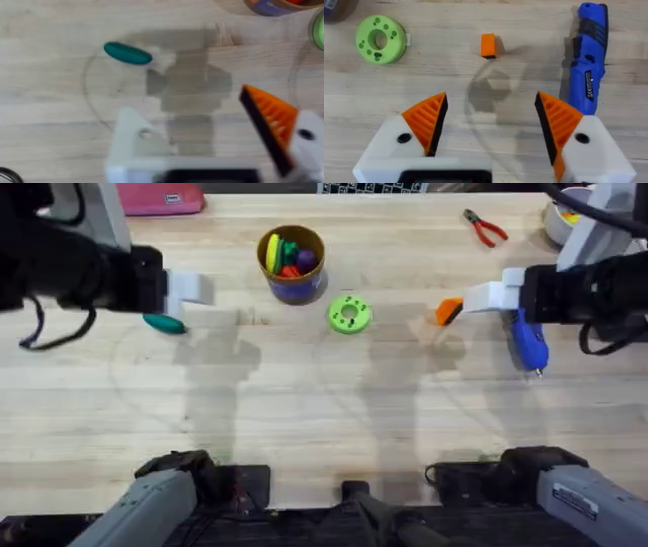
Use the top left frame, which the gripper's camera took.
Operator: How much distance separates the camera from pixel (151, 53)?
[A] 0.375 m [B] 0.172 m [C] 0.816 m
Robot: A
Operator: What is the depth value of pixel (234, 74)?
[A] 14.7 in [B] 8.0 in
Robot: A
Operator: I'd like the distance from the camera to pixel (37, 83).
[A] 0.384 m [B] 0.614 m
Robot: A
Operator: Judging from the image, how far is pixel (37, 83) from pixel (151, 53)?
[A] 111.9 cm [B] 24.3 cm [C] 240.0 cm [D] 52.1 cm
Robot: B
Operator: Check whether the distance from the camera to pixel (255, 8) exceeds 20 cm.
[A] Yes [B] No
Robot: A
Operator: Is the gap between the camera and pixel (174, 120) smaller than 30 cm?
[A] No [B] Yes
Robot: A
